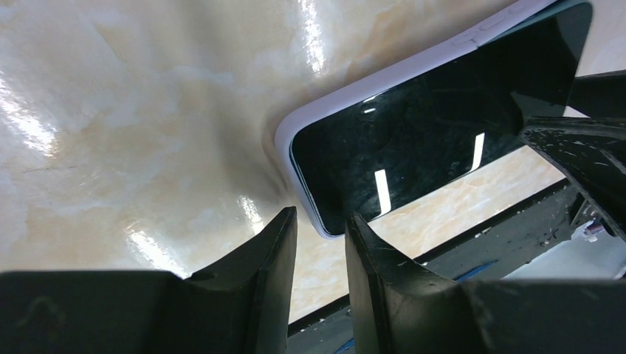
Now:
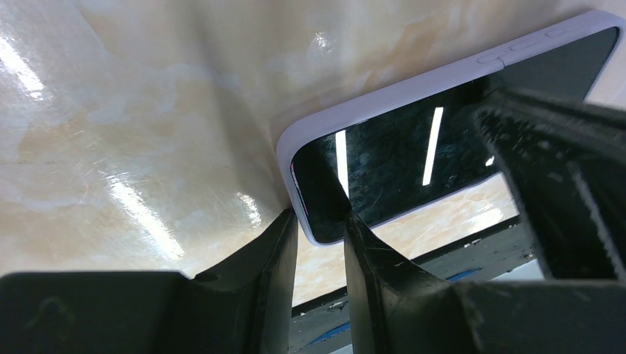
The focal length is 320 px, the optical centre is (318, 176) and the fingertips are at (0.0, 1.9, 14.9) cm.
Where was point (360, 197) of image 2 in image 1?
[364, 184]
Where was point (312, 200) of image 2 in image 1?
[317, 187]
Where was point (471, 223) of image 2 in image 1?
[477, 211]
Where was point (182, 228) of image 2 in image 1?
[195, 229]
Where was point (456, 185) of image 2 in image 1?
[460, 172]
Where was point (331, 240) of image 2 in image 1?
[340, 232]
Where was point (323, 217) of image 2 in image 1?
[330, 206]
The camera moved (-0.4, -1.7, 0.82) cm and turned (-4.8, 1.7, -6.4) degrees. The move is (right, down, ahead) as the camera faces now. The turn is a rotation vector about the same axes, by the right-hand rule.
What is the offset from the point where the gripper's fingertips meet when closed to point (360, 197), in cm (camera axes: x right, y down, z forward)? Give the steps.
Match in image 1: (364, 184)
Lens distortion: small
Without the rotation = (364, 184) rotated by (4.8, -1.7, 6.4) degrees = (355, 162)
Disparity in y = 162 - 197 = -35 px
Pixels from centre = 162 - 176 = -14 px
Depth = (focal length · move down - pixels from centre · move ahead) / disparity = (320 · (-1.7) - (-14) · 0.82) / (-35) = (-544 - (-11.48)) / (-35) = -532.52 / (-35) = 15.2 cm
Right of the camera = (x - centre x) · depth / focal length = (360 - 318) · 15.2 / 320 = 2.0 cm
Down from the camera = (y - centre y) · depth / focal length = (197 - 176) · 15.2 / 320 = 1.0 cm
From the fingertips = (right, down, depth) - fingertips = (2.0, 1.0, 15.2) - (0.0, 1.9, 14.9) = (2.0, -0.9, 0.3) cm
Would closing now pinch that exact spot? maybe
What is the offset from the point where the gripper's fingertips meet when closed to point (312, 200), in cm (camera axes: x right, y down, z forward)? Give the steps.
Match in image 1: (317, 187)
Lens distortion: small
Without the rotation = (317, 187) rotated by (4.8, -1.7, 6.4) degrees = (308, 160)
Disparity in y = 160 - 200 = -40 px
Pixels from centre = 160 - 176 = -16 px
Depth = (focal length · move down - pixels from centre · move ahead) / disparity = (320 · (-1.7) - (-16) · 0.82) / (-40) = (-544 - (-13.12)) / (-40) = -530.88 / (-40) = 13.3 cm
Right of the camera = (x - centre x) · depth / focal length = (312 - 318) · 13.3 / 320 = -0.2 cm
Down from the camera = (y - centre y) · depth / focal length = (200 - 176) · 13.3 / 320 = 1.0 cm
From the fingertips = (right, down, depth) - fingertips = (-0.2, 1.0, 13.3) - (0.0, 1.9, 14.9) = (-0.2, -0.9, -1.6) cm
Would closing now pinch that exact spot? no
